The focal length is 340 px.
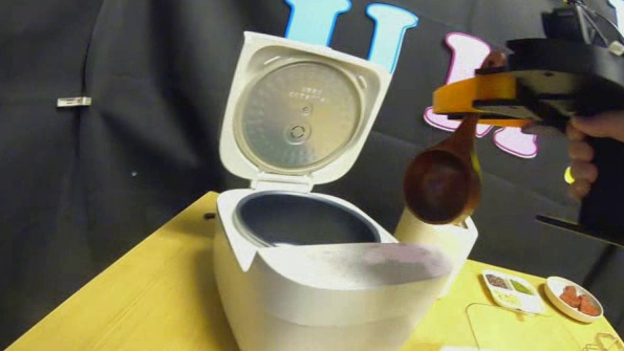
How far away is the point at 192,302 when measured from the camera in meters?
0.42

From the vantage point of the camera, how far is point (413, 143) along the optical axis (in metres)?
0.83

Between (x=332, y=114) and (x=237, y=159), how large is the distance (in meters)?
0.17

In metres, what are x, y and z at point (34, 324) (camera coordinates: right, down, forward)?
(-0.806, 0.458, 0.626)

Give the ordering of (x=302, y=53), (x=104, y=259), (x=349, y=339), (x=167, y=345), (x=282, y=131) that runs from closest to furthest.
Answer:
1. (x=349, y=339)
2. (x=167, y=345)
3. (x=302, y=53)
4. (x=282, y=131)
5. (x=104, y=259)

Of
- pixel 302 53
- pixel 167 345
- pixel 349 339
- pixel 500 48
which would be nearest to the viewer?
pixel 349 339

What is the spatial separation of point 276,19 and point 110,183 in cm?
67.2

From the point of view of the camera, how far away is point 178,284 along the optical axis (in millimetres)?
455

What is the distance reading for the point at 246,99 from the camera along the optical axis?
0.45 metres

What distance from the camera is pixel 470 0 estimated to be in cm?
71.1

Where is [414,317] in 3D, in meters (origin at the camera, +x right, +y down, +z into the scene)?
(0.119, 0.175, 0.329)

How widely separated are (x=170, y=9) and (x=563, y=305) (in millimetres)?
1306

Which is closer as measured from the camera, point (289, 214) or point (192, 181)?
point (289, 214)

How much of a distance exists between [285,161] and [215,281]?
24.4cm

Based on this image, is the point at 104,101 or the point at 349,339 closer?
the point at 349,339

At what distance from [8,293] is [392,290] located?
3.037ft

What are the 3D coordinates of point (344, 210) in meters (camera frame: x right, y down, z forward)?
(0.051, 0.061, 0.522)

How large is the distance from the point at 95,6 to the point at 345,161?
2.690ft

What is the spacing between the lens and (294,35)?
771mm

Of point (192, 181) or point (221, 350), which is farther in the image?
point (192, 181)

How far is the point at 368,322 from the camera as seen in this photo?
11.43 inches

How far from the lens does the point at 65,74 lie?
2.169 ft

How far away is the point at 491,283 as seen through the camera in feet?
2.17
